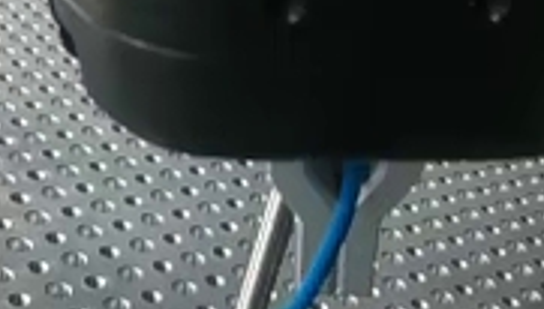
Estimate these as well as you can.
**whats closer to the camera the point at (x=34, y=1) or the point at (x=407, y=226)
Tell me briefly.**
The point at (x=407, y=226) is nearer the lens.

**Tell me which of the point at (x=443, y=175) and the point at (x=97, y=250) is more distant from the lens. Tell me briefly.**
The more distant is the point at (x=443, y=175).

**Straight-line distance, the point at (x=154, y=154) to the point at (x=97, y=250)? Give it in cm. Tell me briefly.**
They're about 8.6 cm apart.

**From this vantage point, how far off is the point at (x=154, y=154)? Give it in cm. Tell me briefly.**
Estimated at 40.7 cm.

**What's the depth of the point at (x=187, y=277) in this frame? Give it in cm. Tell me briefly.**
Close to 32.8 cm.

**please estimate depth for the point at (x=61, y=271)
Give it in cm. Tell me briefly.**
It's 31.3 cm away.

